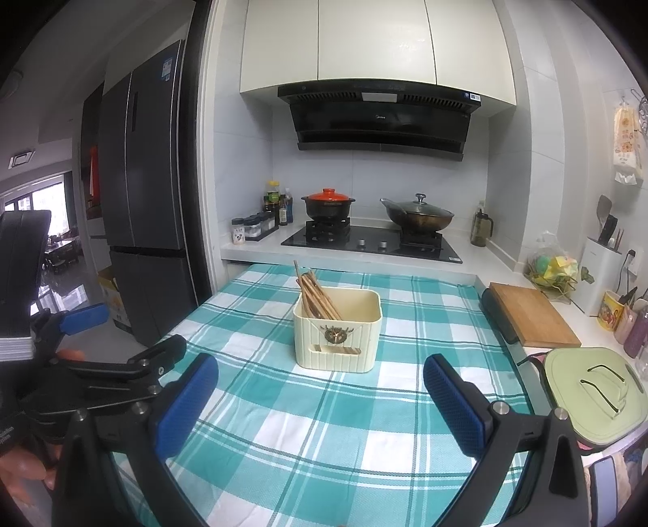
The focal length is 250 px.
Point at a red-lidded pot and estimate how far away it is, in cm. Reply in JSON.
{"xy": [327, 205], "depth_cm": 104.8}
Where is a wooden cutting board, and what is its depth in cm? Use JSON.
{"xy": [521, 300], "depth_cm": 53.6}
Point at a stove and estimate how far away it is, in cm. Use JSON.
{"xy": [338, 235], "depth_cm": 109.5}
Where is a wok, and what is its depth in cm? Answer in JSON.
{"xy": [417, 216], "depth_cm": 90.8}
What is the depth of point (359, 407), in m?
0.386
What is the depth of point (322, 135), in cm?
112.9
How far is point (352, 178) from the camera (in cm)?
128.3
